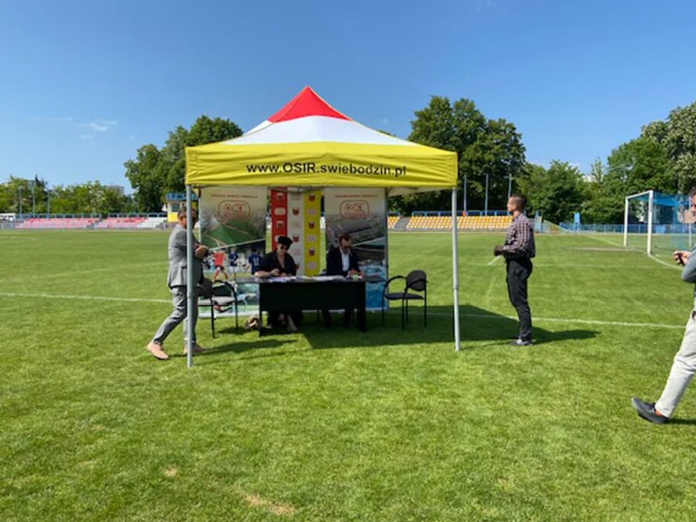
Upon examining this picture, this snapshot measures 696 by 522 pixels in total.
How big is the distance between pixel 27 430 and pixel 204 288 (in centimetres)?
296

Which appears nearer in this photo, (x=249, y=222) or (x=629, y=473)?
(x=629, y=473)

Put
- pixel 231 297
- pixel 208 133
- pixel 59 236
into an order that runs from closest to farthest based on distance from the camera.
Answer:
pixel 231 297
pixel 59 236
pixel 208 133

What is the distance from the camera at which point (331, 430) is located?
4412 mm

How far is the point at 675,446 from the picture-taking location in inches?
160

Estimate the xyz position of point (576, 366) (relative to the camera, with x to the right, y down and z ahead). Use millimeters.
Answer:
(2717, 1255, 6281)

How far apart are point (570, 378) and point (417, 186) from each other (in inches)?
115

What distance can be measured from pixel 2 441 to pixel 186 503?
1979 mm

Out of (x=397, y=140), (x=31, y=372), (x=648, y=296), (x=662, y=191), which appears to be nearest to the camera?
(x=31, y=372)

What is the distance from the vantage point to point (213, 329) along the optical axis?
311 inches

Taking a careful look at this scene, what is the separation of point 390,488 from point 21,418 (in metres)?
3.43

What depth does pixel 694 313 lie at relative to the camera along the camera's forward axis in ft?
14.0

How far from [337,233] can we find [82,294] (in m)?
6.55

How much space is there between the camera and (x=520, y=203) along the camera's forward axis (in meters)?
7.07

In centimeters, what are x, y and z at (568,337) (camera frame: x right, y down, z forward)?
(327, 114, 783)

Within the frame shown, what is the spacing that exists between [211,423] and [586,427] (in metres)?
3.20

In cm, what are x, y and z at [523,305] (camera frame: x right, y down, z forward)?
(238, 61, 718)

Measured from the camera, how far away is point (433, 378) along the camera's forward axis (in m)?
5.80

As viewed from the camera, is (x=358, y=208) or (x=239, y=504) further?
(x=358, y=208)

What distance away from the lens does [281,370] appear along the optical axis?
243 inches

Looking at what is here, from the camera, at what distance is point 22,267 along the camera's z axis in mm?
18223

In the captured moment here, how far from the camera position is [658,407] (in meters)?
4.50

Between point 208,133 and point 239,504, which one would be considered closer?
point 239,504
